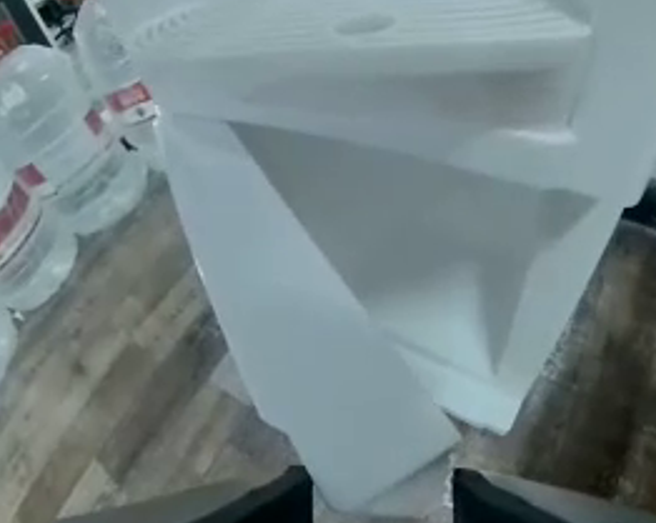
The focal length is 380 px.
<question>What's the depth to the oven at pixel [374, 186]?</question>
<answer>I can't tell, because I don't see any oven.</answer>
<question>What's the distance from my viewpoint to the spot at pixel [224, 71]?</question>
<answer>Measured from the camera, the spot at pixel [224, 71] is 13.8 cm away.</answer>
